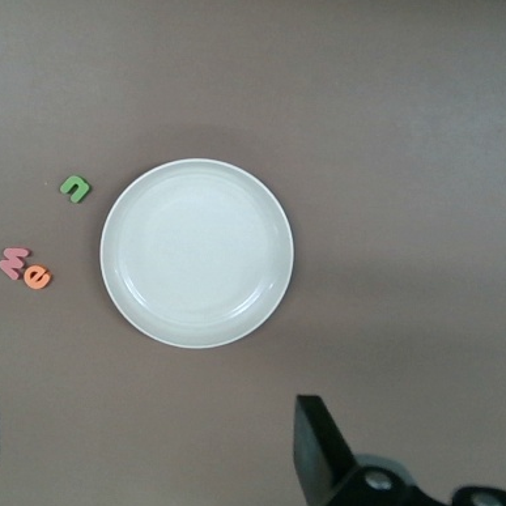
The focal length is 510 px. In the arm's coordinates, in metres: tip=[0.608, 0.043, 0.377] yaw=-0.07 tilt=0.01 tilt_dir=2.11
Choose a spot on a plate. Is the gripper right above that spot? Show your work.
Plate: pixel (196, 251)
Going straight down, the gripper lands at: (172, 240)
Error right in the picture ≈ 0.026 m
Error up in the picture ≈ -0.012 m
Picture right, in the arm's axes = (cos(yaw), sin(yaw)) = (cos(-0.07), sin(-0.07)) = (0.998, -0.070)
Picture up, in the arm's axes = (-sin(yaw), cos(yaw)) = (0.070, 0.998)
Move = error right · picture right + error up · picture up = 0.026 · (0.998, -0.070) + (-0.012) · (0.070, 0.998) = (0.025, -0.014) m
Goal = tip + move = (0.608, 0.043) + (0.025, -0.014) = (0.633, 0.029) m
Length of the move = √(0.025² + (-0.014)²) = 0.029 m
Lined up (within 0.02 m)? 0.029 ≥ 0.02, so no
